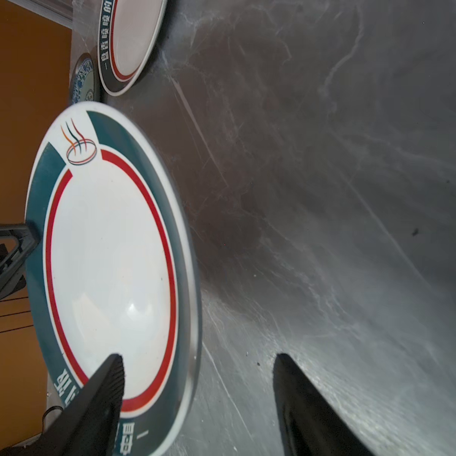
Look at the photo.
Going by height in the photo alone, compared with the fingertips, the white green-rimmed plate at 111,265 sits higher.
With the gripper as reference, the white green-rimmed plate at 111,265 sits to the left.
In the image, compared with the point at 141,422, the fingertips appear higher.
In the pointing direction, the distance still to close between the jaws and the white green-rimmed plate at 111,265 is 6.7 cm.
